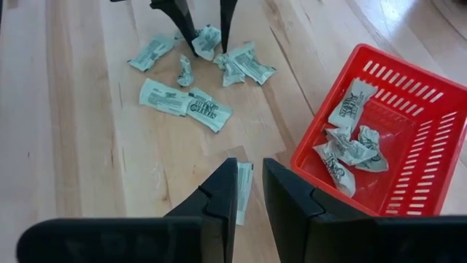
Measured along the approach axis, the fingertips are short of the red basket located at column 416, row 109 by 148 millimetres.
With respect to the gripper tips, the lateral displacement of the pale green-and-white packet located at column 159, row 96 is 98 millimetres to the left.
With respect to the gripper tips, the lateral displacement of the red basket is 185 millimetres to the right.
